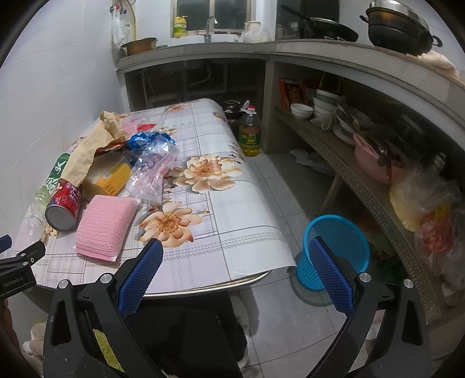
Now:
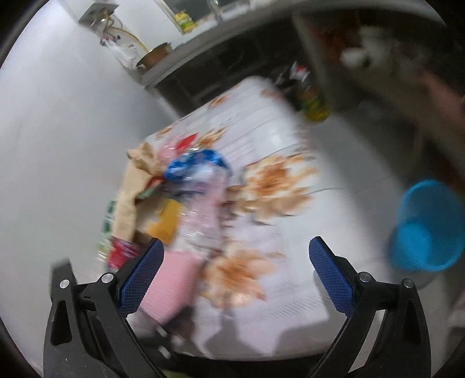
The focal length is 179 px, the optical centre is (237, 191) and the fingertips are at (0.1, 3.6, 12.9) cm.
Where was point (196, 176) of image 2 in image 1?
[153, 148]
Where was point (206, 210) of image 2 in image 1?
[153, 176]
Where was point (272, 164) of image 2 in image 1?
[209, 159]
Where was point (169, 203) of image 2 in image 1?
[122, 165]
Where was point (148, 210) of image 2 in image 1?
[100, 166]
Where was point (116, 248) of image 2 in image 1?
[63, 189]
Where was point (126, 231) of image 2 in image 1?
[77, 177]
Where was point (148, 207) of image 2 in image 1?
[102, 164]
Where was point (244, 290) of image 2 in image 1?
[174, 233]
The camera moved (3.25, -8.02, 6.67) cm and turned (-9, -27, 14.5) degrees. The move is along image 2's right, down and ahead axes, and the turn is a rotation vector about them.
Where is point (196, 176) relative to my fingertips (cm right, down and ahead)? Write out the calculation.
Match in image 1: (153, 148)
Lens distortion: noticeable, but triangulation still works here
Corrected for the turn = (153, 148) rotated by (9, 27, -14.5) degrees = (230, 134)
Disparity in y = 134 − 176 = -42 px
Pixels from centre = 134 − 191 = -57 px
Depth = (focal length × move down − pixels from centre × move ahead) ÷ disparity = (179 × (-8.02) − (-57) × 6.67) ÷ (-42) = (-1435.58 − (-380.19)) ÷ (-42) = -1055.39 ÷ (-42) = 25.1 cm
Right of the camera = (x − centre x) × depth ÷ focal length = (196 − 237) × 25.1 ÷ 179 = -5.7 cm
Down from the camera = (y − centre y) × depth ÷ focal length = (176 − 191) × 25.1 ÷ 179 = -2.1 cm
From the fingertips = (right, down, depth) − fingertips = (-5.7, -2.1, 25.1) − (0.1, 3.6, 12.9) = (-5.8, -5.7, 12.2) cm
Between the fingers? no
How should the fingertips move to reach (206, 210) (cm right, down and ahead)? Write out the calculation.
Match in image 1: (153, 176)
Lens distortion: small
Corrected for the turn = (153, 176) rotated by (9, 27, -14.5) degrees = (237, 160)
Disparity in y = 160 − 210 = -50 px
Pixels from centre = 160 − 191 = -31 px
Depth = (focal length × move down − pixels from centre × move ahead) ÷ disparity = (179 × (-8.02) − (-31) × 6.67) ÷ (-50) = (-1435.58 − (-206.77)) ÷ (-50) = -1228.81 ÷ (-50) = 24.6 cm
Right of the camera ≈ -4.4 cm
Down from the camera ≈ 2.7 cm
From the fingertips = (right, down, depth) − fingertips = (-4.4, 2.7, 24.6) − (0.1, 3.6, 12.9) = (-4.5, -0.9, 11.7) cm
Between the fingers? no
